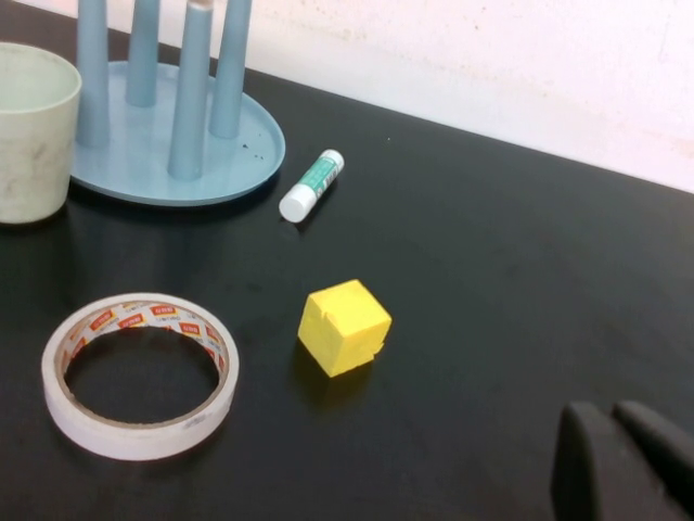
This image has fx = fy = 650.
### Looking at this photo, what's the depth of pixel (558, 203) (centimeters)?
Looks like 64.3 cm.

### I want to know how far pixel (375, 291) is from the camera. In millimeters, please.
Somewhere near 475 mm.

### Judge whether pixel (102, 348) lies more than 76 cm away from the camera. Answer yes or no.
no

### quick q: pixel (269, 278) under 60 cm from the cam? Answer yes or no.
yes

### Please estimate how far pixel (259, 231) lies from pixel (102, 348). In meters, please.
Around 0.160 m, point to point.

